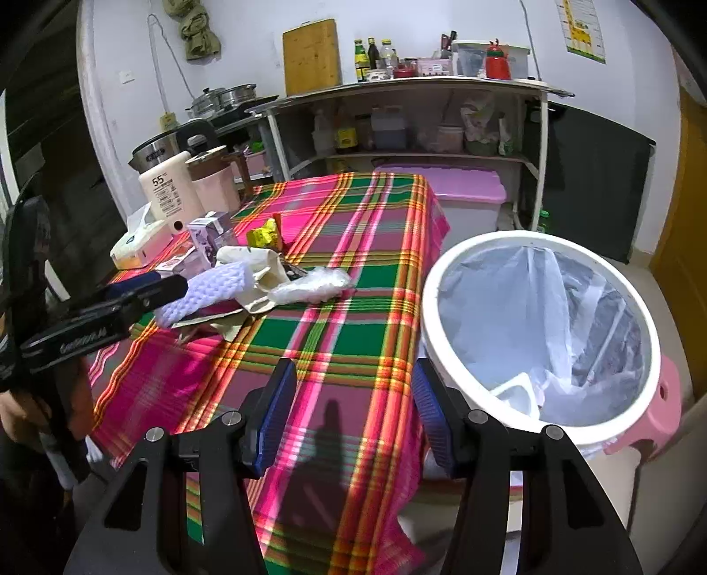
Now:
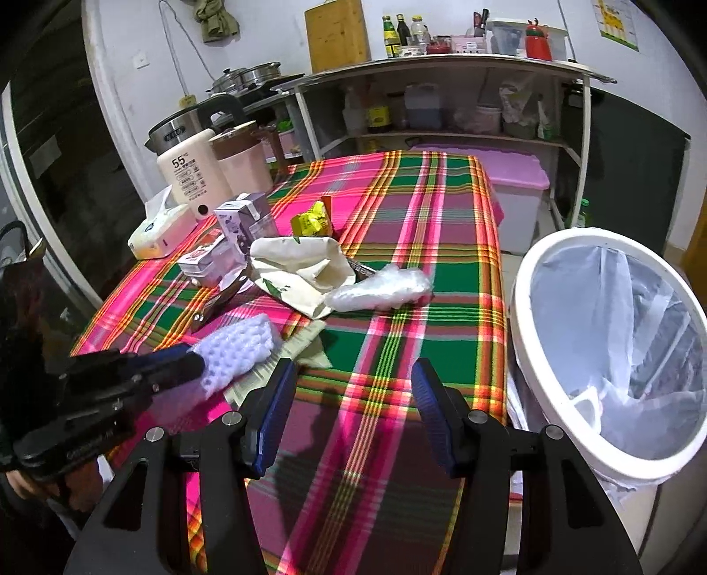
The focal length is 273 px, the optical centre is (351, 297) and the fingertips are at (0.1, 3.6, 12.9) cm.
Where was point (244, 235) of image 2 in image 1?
[210, 246]
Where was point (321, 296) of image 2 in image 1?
[264, 293]
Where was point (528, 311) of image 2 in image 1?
[434, 300]
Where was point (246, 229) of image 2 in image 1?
[212, 242]
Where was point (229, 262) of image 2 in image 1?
[198, 270]
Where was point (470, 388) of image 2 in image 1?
[376, 358]
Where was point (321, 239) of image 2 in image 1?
[264, 250]
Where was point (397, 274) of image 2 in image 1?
[322, 273]
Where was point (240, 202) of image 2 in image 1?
[207, 219]
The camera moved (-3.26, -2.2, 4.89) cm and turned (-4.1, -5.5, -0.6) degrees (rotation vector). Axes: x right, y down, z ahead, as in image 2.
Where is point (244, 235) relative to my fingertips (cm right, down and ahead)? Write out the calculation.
Match in image 1: (210, 246)
Lens distortion: too large to triangulate
Depth ~ 24.9 cm
Right of the camera ~ -10.5 cm
Down from the camera ~ -6.1 cm
From the fingertips = (right, down, depth) - fingertips = (-10.5, -6.1, 24.9) - (0.1, 3.6, 12.9) = (-10.6, -9.7, 12.0) cm
Between the fingers? no
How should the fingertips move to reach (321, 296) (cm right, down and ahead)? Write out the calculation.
Match in image 1: (264, 293)
Lens distortion: too large to triangulate
Depth ~ 20.4 cm
Right of the camera = (x - centre x) * depth / focal length = (321 - 351) * 20.4 / 273 = -2.2 cm
Down from the camera = (y - centre y) * depth / focal length = (296 - 297) * 20.4 / 273 = -0.1 cm
From the fingertips = (right, down, depth) - fingertips = (-2.2, -0.1, 20.4) - (0.1, 3.6, 12.9) = (-2.3, -3.7, 7.5) cm
Between the fingers? no
